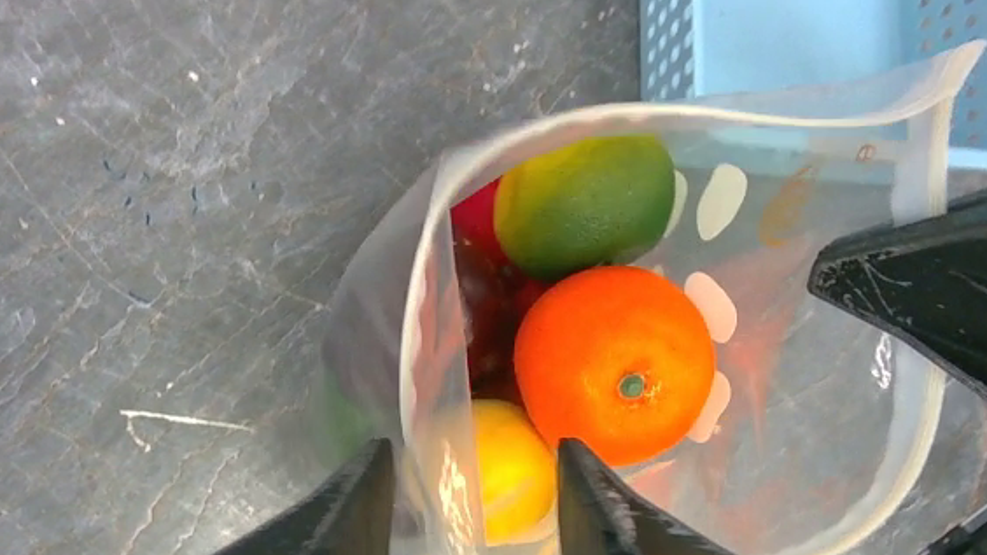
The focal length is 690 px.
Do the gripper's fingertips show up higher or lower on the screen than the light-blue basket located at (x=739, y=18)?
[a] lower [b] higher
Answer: [a] lower
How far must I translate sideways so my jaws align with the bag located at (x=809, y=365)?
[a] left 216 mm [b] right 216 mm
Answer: [b] right 216 mm
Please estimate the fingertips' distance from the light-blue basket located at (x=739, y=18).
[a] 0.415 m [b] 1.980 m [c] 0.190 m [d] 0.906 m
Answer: [a] 0.415 m
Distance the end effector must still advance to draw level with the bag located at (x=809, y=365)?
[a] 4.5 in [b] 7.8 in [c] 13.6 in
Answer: [b] 7.8 in
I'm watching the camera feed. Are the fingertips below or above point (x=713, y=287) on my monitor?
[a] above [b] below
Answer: [b] below
